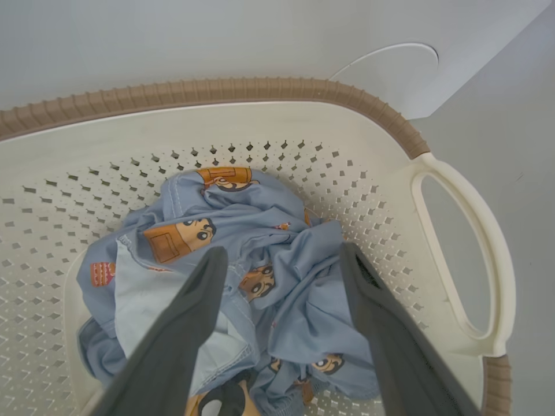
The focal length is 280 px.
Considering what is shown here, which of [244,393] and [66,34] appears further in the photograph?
[244,393]

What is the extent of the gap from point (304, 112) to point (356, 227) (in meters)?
0.099

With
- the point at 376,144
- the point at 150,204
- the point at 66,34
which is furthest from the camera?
the point at 150,204

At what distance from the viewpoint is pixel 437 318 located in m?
0.163

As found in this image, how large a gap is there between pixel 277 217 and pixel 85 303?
0.484 feet

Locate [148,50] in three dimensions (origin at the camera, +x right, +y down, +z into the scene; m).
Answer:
(-0.060, -0.074, 0.134)

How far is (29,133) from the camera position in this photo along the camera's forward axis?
0.138 metres

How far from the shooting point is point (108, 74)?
14.0cm

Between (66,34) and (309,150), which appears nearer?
(66,34)

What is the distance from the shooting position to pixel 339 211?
22.9 centimetres

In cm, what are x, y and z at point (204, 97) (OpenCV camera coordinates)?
(-4.0, -6.0, 15.7)

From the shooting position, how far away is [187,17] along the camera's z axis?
4.84 inches

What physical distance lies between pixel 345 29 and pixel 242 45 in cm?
5.7

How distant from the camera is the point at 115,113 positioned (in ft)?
0.482

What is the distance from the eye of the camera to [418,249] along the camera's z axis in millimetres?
170

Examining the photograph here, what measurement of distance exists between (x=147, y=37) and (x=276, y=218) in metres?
0.126

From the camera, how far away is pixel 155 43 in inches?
5.17

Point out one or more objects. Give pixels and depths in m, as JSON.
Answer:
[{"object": "clothes", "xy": [269, 214], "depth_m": 0.199}, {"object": "basket", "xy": [211, 93], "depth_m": 0.158}]
